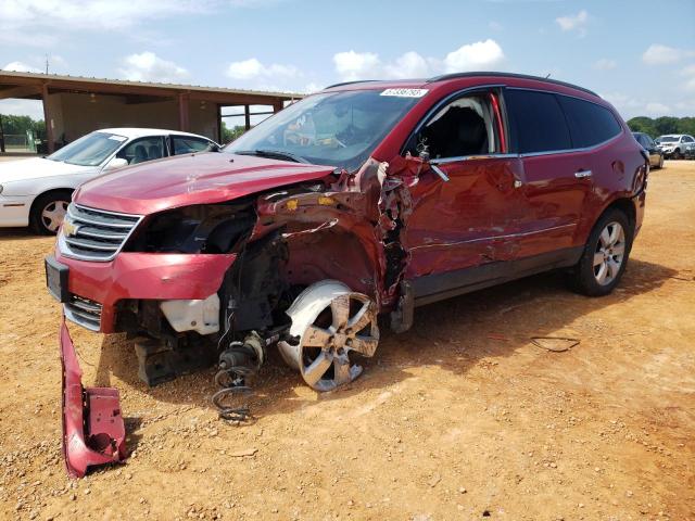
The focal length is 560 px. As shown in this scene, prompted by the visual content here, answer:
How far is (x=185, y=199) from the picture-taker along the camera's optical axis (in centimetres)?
290

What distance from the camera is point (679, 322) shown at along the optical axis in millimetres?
4914

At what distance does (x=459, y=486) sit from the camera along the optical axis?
8.36 ft

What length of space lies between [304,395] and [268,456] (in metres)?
0.64

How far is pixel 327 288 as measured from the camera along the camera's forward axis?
3.40 meters

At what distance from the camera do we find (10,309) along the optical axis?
4.68 meters

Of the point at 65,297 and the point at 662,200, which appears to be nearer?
the point at 65,297

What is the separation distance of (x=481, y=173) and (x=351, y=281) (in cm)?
130

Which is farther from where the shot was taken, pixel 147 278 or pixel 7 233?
pixel 7 233

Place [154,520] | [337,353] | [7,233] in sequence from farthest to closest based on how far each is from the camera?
[7,233]
[337,353]
[154,520]

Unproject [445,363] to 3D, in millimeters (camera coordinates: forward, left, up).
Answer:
(3863, -674, -704)

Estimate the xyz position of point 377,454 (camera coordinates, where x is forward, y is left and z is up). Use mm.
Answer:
(2785, -148, -959)

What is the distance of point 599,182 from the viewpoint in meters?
5.20

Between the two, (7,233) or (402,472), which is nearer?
(402,472)

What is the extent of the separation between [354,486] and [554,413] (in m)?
1.36

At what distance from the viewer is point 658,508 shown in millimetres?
2443

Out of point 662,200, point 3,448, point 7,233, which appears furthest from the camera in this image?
point 662,200

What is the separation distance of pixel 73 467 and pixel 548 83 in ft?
15.3

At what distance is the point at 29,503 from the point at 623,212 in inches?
219

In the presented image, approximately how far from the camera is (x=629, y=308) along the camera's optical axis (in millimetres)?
5277

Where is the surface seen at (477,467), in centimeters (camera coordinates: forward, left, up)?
(270, -62, -99)

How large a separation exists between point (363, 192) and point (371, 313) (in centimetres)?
76

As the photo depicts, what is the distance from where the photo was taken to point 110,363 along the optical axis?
3705mm
